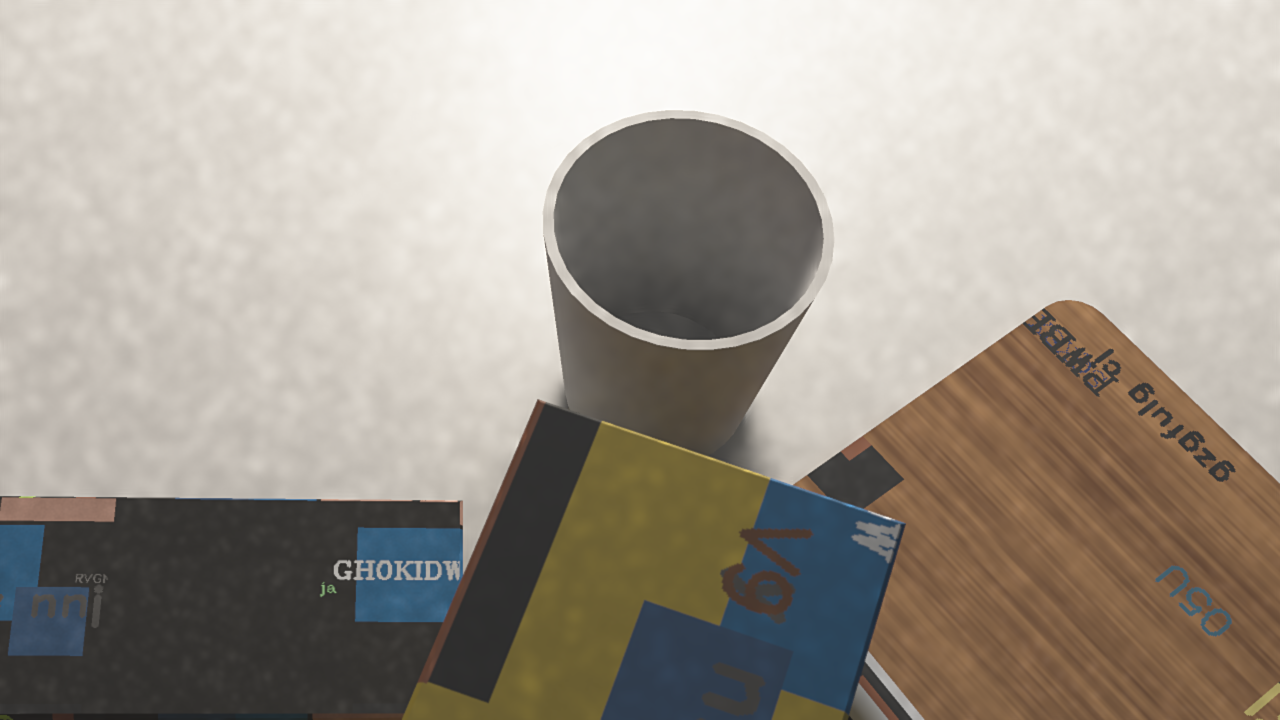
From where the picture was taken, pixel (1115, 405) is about 675 mm away.
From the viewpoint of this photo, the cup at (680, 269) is 659 mm away.
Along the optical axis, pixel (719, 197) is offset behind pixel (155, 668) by 118 mm.
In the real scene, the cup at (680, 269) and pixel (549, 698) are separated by 365 mm, point to point.
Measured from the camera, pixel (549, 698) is 303 mm away.
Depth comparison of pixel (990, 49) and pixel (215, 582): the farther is pixel (990, 49).
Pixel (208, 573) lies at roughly 530 mm from the camera.
